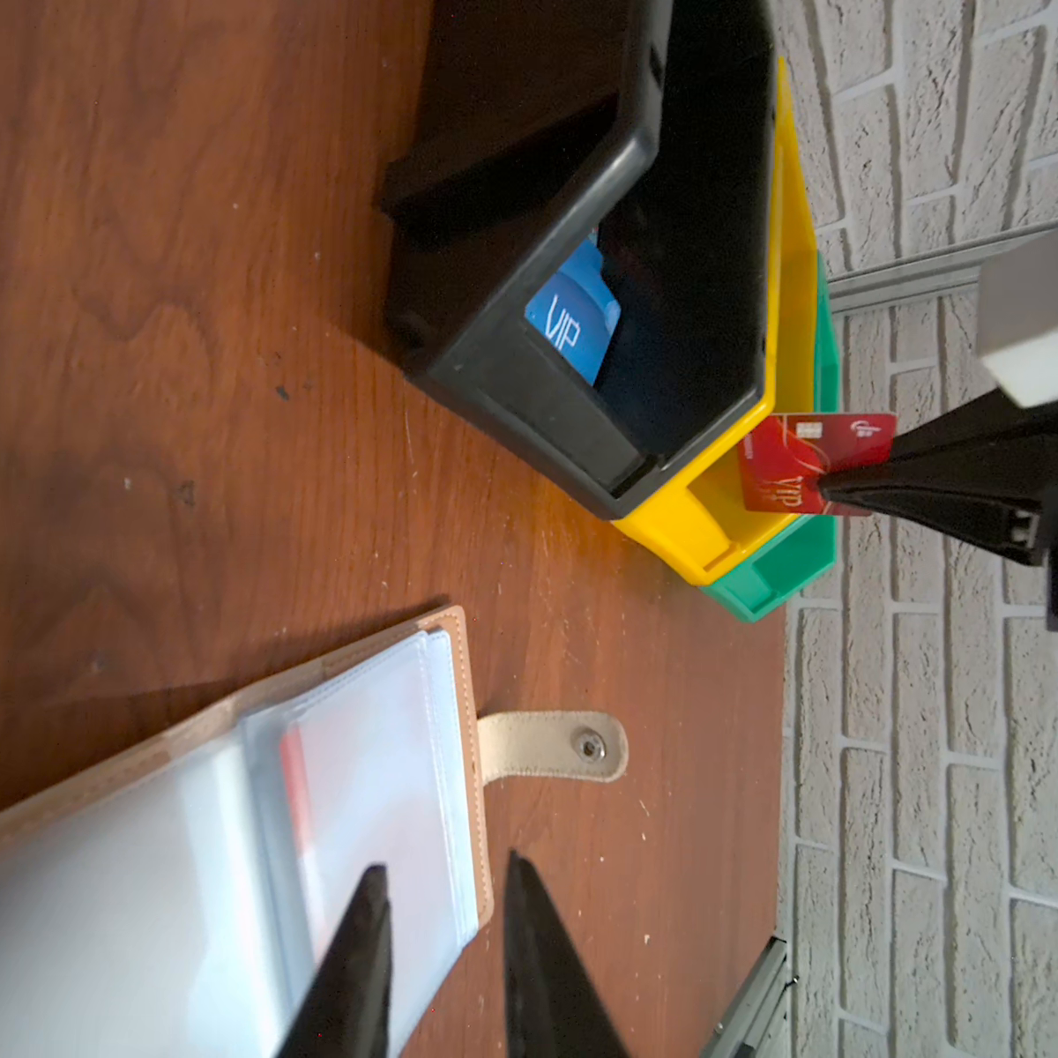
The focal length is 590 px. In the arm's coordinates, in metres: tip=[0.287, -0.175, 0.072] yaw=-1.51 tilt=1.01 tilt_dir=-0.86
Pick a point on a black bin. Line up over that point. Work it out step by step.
Black bin: pixel (592, 108)
Spot straight below the gripper: (246, 816)
Gap right in the picture ≈ 0.036 m
Gap up in the picture ≈ 0.139 m
Picture right, in the arm's axes = (cos(yaw), sin(yaw)) = (cos(-1.51), sin(-1.51)) = (0.061, -0.998)
Picture up, in the arm's axes = (-sin(yaw), cos(yaw)) = (0.998, 0.061)
Move = gap right × picture right + gap up × picture up = 0.036 × (0.061, -0.998) + 0.139 × (0.998, 0.061) = (0.141, -0.027) m
Target = tip + move = (0.287, -0.175) + (0.141, -0.027) = (0.428, -0.202) m
Distance to move = √(0.141² + (-0.027)²) = 0.144 m
Already lined up (within 0.02 m)? 0.144 ≥ 0.02, so no
